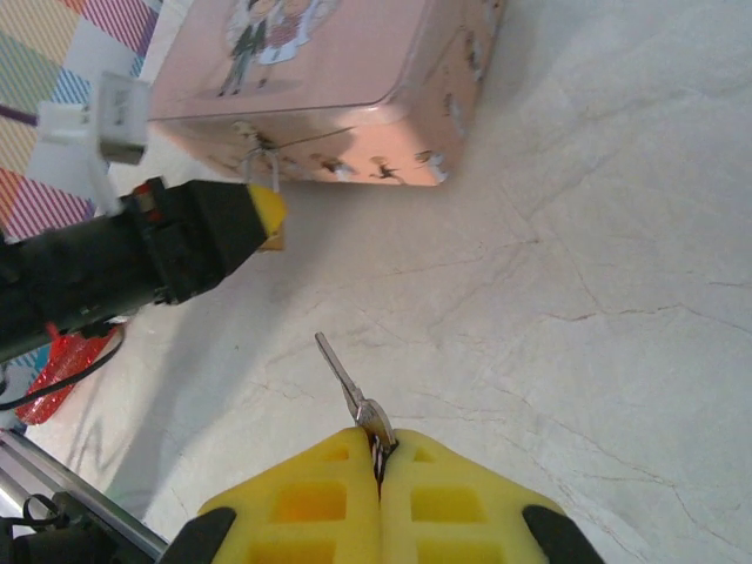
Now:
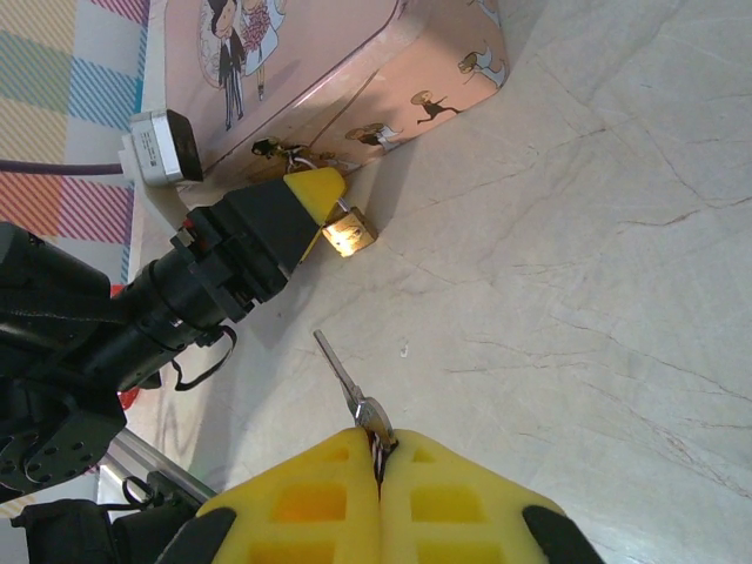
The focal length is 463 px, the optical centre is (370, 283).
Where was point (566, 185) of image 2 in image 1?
[505, 277]
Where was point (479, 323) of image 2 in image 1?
[423, 378]
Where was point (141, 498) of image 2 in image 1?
[44, 518]
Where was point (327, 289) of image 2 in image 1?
[289, 330]
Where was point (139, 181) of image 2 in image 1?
moved
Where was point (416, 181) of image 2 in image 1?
[385, 252]
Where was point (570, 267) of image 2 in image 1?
[501, 342]
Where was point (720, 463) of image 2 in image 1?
[593, 505]
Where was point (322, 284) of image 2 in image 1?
[285, 326]
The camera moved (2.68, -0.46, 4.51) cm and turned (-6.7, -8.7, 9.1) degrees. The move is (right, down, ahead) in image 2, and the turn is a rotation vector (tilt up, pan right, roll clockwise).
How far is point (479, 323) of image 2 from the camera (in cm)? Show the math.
In image 1: (423, 378)
Lens distortion: small
Without the rotation = (423, 378) rotated by (6.7, 8.7, -9.1) degrees = (505, 310)
Parallax in x = 505 − 479 = 26 px
Pixels from centre = 505 − 370 = 135 px
Depth = (focal length × move right − pixels from centre × move ahead) / parallax = (463 × 2.68 − 135 × 4.51) / 26 = (1240.84 − 608.85) / 26 = 631.99 / 26 = 24.3 cm
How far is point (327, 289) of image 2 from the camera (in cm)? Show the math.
In image 1: (289, 330)
Lens distortion: small
Without the rotation = (289, 330) rotated by (6.7, 8.7, -9.1) degrees = (364, 282)
Parallax in x = 364 − 327 = 37 px
Pixels from centre = 364 − 370 = -6 px
Depth = (focal length × move right − pixels from centre × move ahead) / parallax = (463 × 2.68 − (-6) × 4.51) / 37 = (1240.84 − (-27.06)) / 37 = 1267.9 / 37 = 34.3 cm
